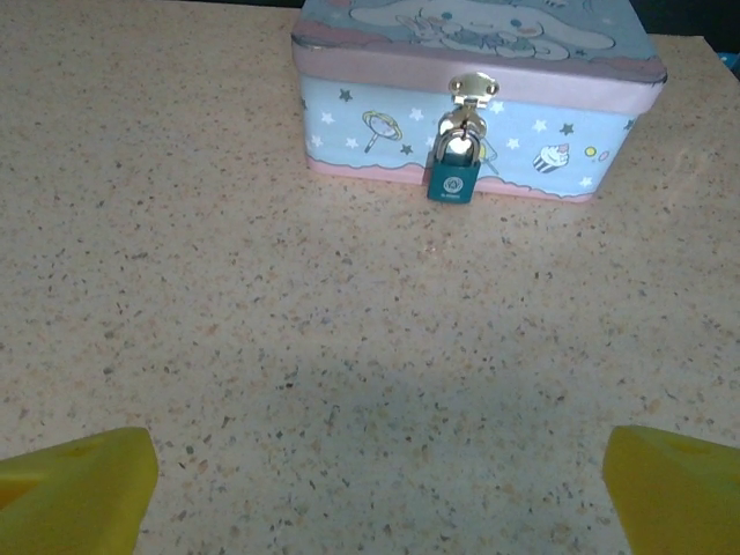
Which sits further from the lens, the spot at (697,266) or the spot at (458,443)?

the spot at (697,266)

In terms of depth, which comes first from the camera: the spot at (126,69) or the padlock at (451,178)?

the padlock at (451,178)

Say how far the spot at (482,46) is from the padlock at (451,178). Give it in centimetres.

6.6 cm

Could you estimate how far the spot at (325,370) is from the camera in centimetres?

19.0 cm

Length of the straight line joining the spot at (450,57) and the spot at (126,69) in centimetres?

24.8 cm

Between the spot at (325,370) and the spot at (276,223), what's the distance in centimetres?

8.9 cm

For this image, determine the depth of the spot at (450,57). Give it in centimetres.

21.5 cm

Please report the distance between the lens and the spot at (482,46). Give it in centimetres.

22.2 cm

